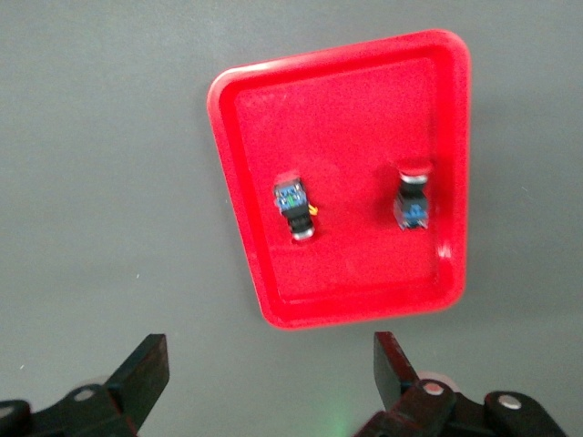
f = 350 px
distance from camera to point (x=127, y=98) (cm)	38.7
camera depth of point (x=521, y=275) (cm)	47.5
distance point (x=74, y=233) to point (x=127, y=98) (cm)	19.6
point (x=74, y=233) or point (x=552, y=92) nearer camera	point (x=552, y=92)
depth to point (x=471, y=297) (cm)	49.2
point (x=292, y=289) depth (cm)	48.8
